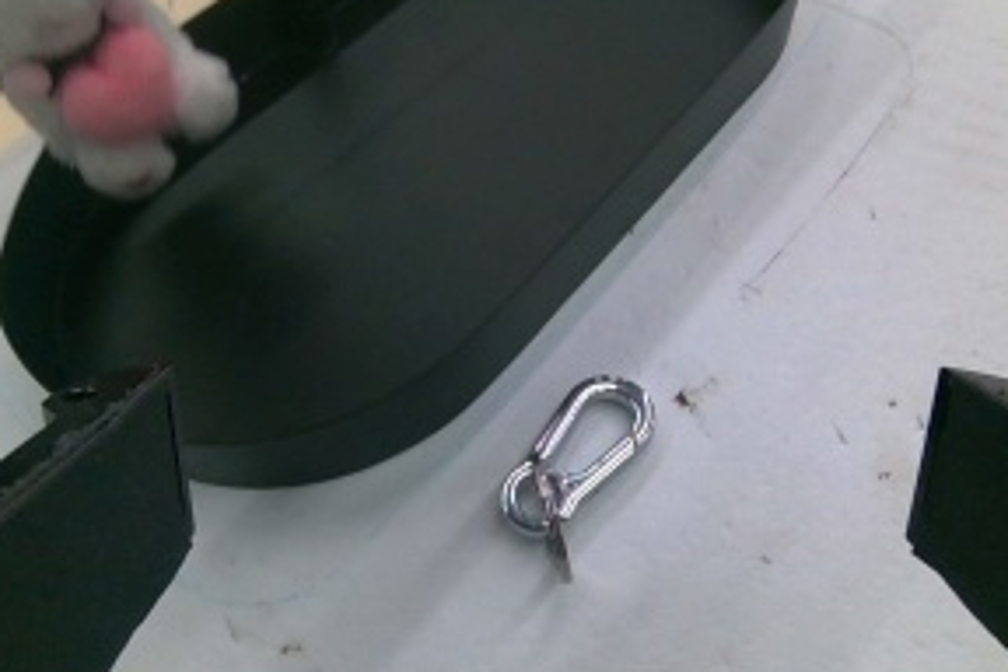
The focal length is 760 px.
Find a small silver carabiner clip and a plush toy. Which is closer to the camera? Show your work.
Small silver carabiner clip: at (561, 488), depth ≈ 18.6 cm
Plush toy: at (22, 12), depth ≈ 15.9 cm
Comparison: 15.9 < 18.6
Answer: plush toy
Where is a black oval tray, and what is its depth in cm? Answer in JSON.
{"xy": [495, 78], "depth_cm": 26.7}
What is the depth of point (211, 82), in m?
0.20
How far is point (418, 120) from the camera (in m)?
0.26
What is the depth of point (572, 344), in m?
0.21
